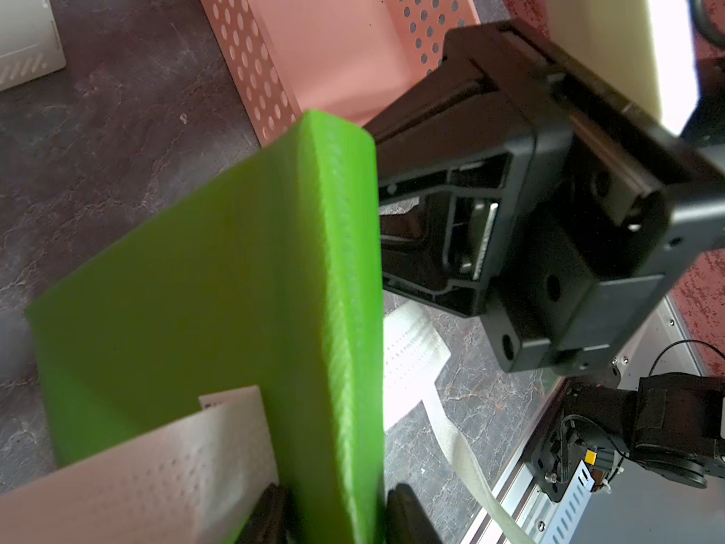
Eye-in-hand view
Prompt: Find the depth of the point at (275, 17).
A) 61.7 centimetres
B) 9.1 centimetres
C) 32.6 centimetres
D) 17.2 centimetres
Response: C

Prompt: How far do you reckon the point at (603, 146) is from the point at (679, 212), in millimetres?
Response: 24 millimetres.

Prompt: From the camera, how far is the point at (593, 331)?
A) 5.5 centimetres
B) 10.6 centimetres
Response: B

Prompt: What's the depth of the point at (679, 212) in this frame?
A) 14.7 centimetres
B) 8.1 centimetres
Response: B

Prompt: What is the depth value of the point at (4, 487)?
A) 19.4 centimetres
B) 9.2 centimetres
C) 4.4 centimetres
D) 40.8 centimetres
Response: A

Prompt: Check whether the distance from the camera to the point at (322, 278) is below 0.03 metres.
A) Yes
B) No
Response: B

